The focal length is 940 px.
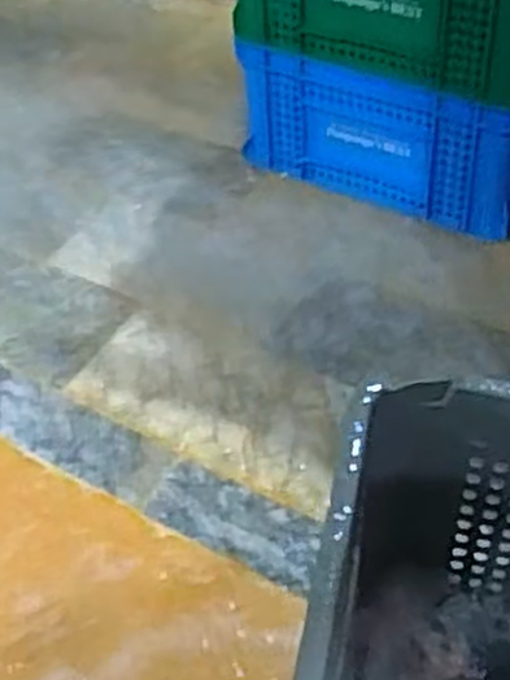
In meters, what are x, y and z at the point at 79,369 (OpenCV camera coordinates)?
(-0.249, 0.041, 1.349)

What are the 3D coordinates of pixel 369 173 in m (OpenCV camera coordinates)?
(0.193, -0.281, 1.573)

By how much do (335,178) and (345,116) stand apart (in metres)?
0.127

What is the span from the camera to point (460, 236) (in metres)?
1.530

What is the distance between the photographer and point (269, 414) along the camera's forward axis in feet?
4.206

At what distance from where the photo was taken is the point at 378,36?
1.380 m

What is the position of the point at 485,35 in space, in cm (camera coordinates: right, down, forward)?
(32.2, -42.2, 127.8)

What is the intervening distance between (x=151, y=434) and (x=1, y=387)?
23.7 cm

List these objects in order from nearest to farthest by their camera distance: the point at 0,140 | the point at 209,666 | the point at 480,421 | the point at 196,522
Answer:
the point at 480,421, the point at 209,666, the point at 196,522, the point at 0,140

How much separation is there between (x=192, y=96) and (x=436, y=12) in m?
0.710

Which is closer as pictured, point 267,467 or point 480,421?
point 480,421

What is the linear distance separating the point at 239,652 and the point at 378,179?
0.821 meters

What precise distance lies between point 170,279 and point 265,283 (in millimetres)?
160

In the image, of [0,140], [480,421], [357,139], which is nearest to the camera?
[480,421]

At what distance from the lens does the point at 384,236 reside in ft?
5.064

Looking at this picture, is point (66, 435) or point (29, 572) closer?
point (29, 572)

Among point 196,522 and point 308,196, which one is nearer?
point 196,522

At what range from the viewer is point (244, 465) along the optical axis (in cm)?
123.3

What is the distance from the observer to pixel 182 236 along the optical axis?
1.561 meters

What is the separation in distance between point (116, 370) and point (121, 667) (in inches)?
16.76

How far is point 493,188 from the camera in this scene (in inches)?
57.42

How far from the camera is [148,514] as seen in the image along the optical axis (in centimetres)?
118.7

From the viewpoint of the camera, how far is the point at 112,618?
3.605ft
